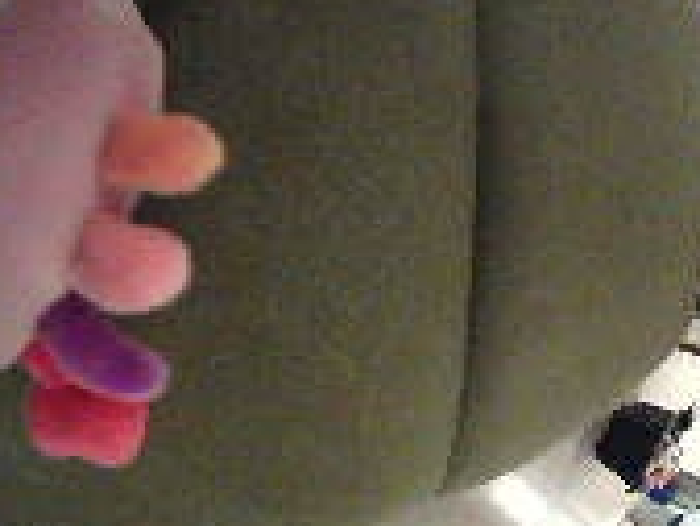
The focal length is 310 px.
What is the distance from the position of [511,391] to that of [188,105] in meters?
0.226

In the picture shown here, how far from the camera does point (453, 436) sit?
0.552 ft

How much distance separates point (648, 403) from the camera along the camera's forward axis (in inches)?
46.70

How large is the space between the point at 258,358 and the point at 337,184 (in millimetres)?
75

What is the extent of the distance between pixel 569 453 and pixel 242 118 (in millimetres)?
1691

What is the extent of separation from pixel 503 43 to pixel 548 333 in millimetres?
179

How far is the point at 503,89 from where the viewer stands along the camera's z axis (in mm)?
131

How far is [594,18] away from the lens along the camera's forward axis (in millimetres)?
144

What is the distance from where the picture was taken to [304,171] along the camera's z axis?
11.2 centimetres

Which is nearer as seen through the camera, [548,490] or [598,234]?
[598,234]

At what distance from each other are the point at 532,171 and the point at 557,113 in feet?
0.145

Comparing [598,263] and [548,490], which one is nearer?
[598,263]

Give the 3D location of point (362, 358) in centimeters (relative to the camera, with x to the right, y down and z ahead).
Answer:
(0.5, 4.2, 13.5)

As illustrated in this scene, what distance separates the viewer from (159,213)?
0.099 metres

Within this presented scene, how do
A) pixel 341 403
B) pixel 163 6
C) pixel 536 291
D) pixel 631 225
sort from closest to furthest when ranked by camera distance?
pixel 163 6 → pixel 341 403 → pixel 536 291 → pixel 631 225

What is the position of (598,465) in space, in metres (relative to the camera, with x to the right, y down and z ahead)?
(1.413, 1.235, 1.252)

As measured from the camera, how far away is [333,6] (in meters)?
0.101

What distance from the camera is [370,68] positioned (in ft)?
0.364

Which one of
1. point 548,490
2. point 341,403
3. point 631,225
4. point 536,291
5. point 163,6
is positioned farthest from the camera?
point 548,490

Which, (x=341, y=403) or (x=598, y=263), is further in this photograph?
(x=598, y=263)

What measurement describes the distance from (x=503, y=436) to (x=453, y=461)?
0.043 metres

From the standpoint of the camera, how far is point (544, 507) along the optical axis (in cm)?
110.7

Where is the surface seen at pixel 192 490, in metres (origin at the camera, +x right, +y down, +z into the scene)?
(-0.079, 0.111, 0.122)
